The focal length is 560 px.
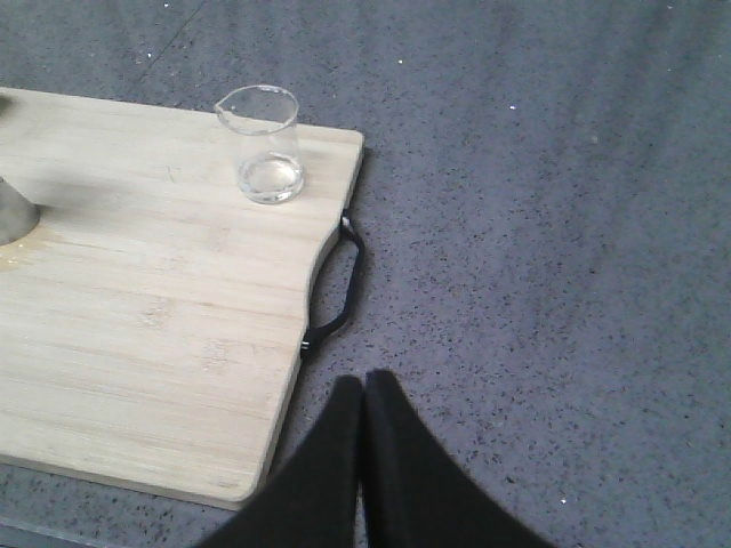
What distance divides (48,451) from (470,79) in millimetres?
426

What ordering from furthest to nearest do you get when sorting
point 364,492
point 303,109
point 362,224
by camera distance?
point 303,109, point 362,224, point 364,492

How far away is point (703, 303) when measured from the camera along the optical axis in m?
0.345

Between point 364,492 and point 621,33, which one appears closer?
point 364,492

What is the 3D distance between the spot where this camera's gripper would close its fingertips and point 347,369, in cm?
19.5

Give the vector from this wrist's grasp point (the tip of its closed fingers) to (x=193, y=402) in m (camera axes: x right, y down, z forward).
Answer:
(-0.087, 0.037, 0.158)

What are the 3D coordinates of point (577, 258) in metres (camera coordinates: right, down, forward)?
(0.135, -0.002, 0.367)

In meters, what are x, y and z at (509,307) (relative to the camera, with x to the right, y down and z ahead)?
(0.085, 0.028, 0.340)

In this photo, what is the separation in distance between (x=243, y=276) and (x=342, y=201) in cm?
8.7

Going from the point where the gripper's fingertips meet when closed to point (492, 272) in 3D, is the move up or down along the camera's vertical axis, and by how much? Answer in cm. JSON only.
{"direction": "up", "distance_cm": 2.5}

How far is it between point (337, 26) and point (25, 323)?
1.325 feet

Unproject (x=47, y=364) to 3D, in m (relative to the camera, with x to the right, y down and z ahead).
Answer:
(-0.164, 0.052, 0.288)

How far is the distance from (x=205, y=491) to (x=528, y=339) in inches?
7.48

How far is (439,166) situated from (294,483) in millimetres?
371

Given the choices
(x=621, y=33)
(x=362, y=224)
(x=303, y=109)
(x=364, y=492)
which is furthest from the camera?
(x=621, y=33)

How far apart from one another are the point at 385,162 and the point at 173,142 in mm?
158

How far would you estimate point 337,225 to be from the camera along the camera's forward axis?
0.361 metres

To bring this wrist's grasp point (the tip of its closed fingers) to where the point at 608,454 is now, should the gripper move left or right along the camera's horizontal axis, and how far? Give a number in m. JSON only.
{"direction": "right", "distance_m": 0.118}

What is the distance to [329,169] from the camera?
394mm

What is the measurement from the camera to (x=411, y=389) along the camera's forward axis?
303 millimetres

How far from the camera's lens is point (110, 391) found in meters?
0.279

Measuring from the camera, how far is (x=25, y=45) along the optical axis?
52.8 cm

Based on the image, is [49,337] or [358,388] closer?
[358,388]

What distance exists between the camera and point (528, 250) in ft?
1.215

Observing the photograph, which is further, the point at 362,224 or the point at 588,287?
the point at 362,224

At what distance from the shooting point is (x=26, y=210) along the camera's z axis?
34.8cm

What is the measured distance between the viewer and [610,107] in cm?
48.1
